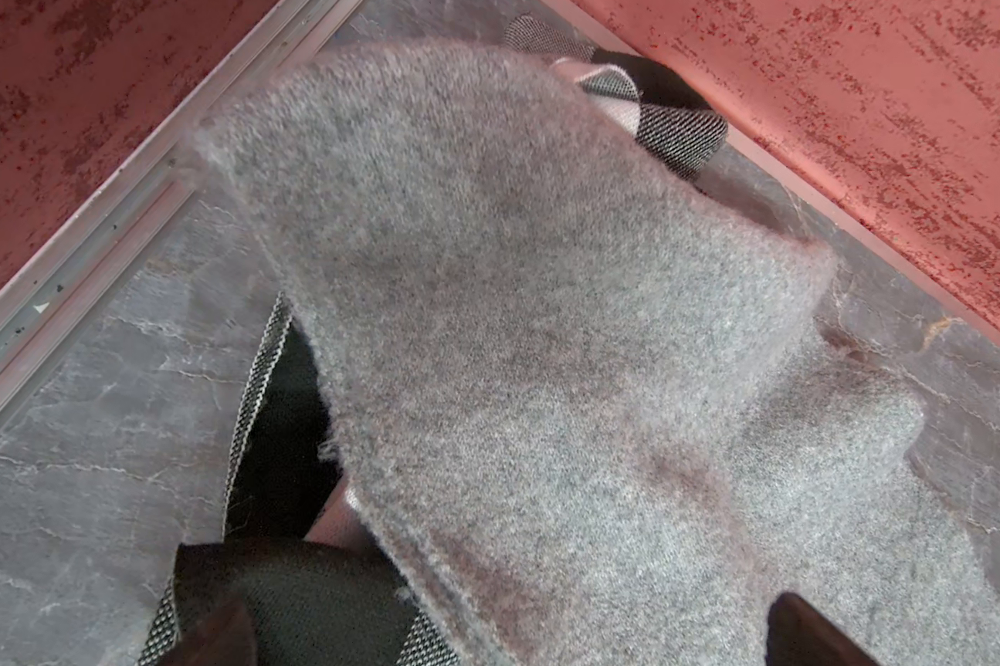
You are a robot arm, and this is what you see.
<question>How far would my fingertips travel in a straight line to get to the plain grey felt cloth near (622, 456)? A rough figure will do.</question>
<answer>I'd put it at 116 mm.</answer>
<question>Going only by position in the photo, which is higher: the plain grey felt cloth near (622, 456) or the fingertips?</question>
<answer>In the photo, the plain grey felt cloth near (622, 456) appears higher than the fingertips.</answer>
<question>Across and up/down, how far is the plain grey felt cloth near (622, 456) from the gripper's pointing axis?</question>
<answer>It's 43 mm right and 45 mm down in the gripper's frame.</answer>
